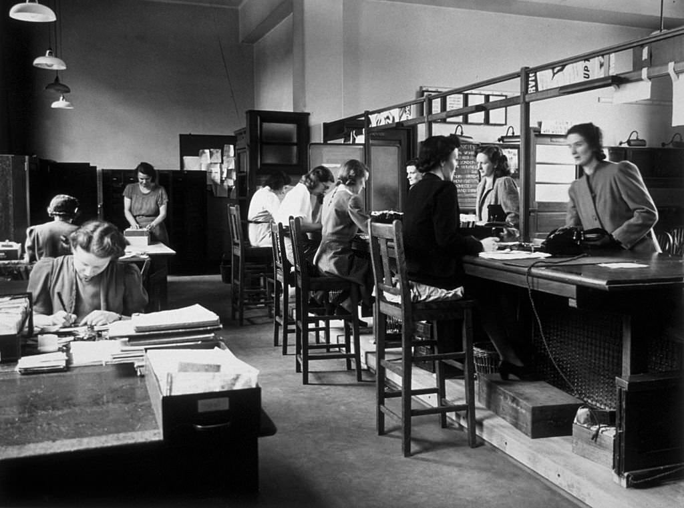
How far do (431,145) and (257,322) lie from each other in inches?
142

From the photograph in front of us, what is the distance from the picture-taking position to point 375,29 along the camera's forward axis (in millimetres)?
8914

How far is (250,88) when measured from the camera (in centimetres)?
1177

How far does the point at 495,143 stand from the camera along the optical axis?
908 centimetres

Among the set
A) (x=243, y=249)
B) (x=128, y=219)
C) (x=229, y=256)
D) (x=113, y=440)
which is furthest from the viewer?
(x=229, y=256)

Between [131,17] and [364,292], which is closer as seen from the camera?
[364,292]

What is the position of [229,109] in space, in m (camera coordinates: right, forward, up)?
(-1.95, 11.63, 2.51)

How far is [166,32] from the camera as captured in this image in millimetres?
11172

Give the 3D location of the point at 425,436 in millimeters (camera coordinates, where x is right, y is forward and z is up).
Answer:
(442, 3568, -973)

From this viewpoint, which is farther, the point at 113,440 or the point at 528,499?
the point at 528,499

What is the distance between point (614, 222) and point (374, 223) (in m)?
1.56

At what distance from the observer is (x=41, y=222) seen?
8.48m

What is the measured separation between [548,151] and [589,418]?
6793 millimetres

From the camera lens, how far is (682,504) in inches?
98.3

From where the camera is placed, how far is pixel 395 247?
3207 mm

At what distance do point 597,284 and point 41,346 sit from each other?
206 centimetres

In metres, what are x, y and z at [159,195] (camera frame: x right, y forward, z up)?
(-2.27, 8.36, 0.72)

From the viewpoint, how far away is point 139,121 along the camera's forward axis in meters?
11.1

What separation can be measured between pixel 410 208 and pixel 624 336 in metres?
1.39

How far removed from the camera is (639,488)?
2625 mm

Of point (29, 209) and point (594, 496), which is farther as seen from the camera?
point (29, 209)

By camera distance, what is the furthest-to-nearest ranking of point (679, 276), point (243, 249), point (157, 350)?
point (243, 249)
point (679, 276)
point (157, 350)

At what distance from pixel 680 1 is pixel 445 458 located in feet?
28.7
